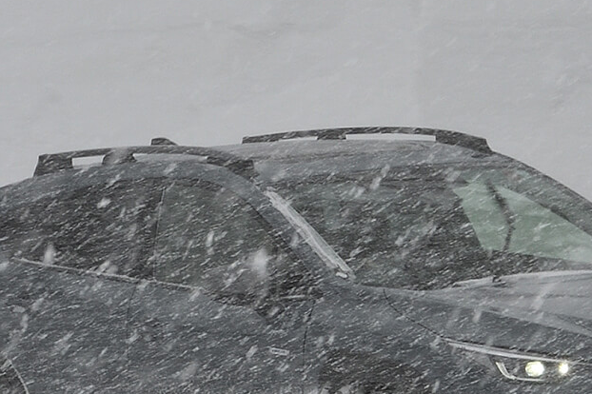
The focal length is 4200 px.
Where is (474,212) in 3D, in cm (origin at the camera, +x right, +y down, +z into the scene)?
(72, 6, 1696)

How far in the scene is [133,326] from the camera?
55.0 feet

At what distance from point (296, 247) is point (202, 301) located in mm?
562

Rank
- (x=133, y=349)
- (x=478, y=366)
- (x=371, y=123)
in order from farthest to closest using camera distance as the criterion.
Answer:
(x=371, y=123)
(x=133, y=349)
(x=478, y=366)

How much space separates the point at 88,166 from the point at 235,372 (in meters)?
3.02

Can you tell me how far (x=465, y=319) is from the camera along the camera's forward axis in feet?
47.4

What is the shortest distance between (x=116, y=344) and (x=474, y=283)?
216 centimetres

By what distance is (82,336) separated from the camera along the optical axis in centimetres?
1726

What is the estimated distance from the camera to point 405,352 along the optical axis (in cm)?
1450

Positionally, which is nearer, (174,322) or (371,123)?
(174,322)

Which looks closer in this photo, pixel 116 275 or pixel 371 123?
pixel 116 275

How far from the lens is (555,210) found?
1754cm

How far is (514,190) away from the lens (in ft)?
57.7

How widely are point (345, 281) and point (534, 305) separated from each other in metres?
0.98

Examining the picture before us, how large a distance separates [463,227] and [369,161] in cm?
78

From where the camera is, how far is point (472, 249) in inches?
633

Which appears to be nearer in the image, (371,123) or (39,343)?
(39,343)

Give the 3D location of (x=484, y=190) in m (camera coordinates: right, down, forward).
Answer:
(0.78, -0.03, 17.33)

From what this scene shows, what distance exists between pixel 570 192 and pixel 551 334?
3.84m

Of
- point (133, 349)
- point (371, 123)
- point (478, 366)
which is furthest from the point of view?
point (371, 123)

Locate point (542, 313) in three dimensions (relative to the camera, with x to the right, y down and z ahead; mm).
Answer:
(854, 403, 14516)

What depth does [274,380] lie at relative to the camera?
15.5m

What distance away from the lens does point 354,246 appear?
15.9 metres
